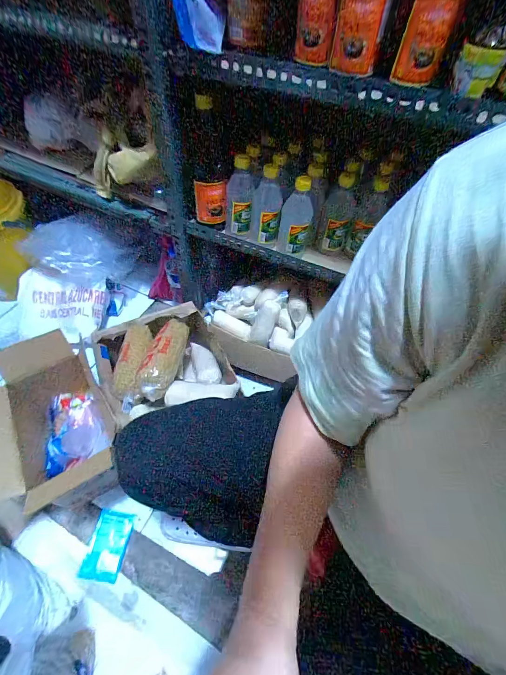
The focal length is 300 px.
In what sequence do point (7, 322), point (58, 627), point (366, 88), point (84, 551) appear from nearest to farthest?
point (366, 88) < point (58, 627) < point (84, 551) < point (7, 322)

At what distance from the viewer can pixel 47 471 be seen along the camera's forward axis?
0.642 metres

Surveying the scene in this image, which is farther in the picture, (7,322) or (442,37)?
(7,322)

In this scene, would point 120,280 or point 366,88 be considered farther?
point 120,280

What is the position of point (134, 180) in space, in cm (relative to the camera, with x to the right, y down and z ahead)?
(-28.3, -37.5, 72.6)

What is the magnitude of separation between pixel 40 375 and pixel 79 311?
0.309 metres

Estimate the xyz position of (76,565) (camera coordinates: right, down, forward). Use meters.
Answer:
(-0.378, 0.487, 0.649)

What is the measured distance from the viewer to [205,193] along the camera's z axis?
65.0 cm

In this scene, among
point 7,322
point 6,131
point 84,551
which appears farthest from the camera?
point 7,322

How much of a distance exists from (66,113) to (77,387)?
61.9cm

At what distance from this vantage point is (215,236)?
0.721m

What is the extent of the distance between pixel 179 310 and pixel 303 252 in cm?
36.4

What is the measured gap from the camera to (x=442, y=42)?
0.355 metres

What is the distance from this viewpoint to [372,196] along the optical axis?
22.31 inches

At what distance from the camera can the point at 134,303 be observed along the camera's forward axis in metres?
1.101

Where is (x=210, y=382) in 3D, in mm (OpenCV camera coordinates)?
(-104, 110, 742)

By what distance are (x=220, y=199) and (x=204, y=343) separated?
0.372m

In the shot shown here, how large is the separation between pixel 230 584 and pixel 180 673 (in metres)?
0.156

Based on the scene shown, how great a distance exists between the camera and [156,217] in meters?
0.784

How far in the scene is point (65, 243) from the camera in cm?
95.4

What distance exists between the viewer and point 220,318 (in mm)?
842

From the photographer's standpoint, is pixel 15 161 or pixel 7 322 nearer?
pixel 15 161
